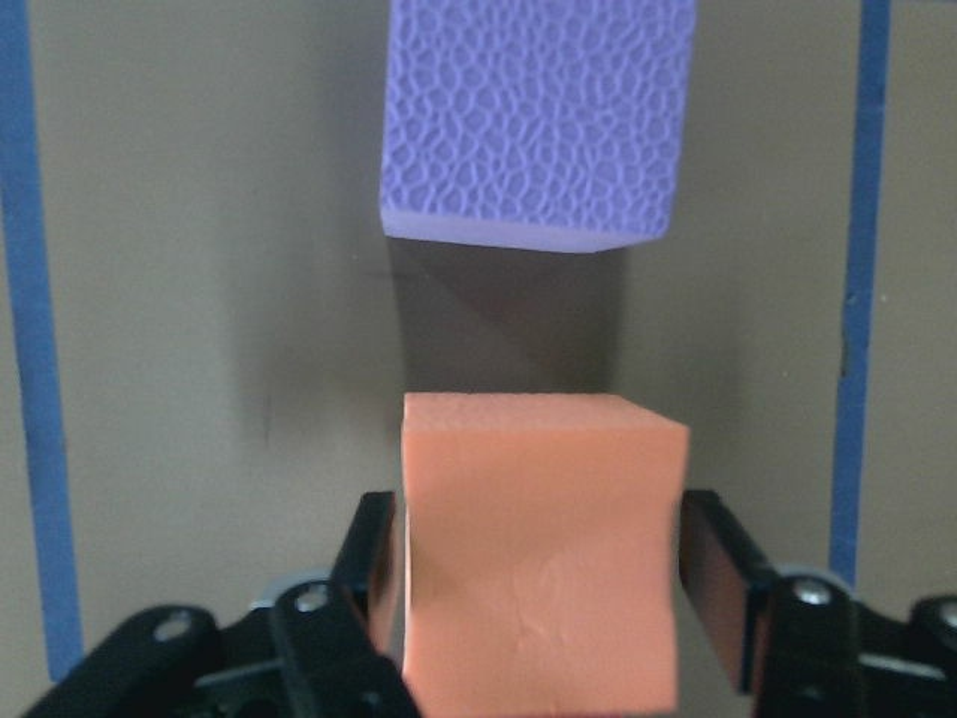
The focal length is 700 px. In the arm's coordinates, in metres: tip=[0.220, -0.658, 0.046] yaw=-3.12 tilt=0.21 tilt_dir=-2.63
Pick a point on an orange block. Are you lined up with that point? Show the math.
Orange block: pixel (543, 494)
Spot straight below the gripper: (541, 526)
Gap right in the picture ≈ -0.003 m
Gap up in the picture ≈ 0.011 m
Picture right, in the arm's axes = (cos(yaw), sin(yaw)) = (cos(-3.12), sin(-3.12)) = (-1.000, -0.022)
Picture up, in the arm's axes = (-sin(yaw), cos(yaw)) = (0.022, -1.000)
Move = gap right * picture right + gap up * picture up = -0.003 * (-1.000, -0.022) + 0.011 * (0.022, -1.000) = (0.003, -0.011) m
Goal = tip + move = (0.220, -0.658) + (0.003, -0.011) = (0.223, -0.669) m
Length of the move = sqrt(0.003^2 + (-0.011)^2) = 0.011 m
Lined up (within 0.02 m)? 0.011 < 0.02, so yes
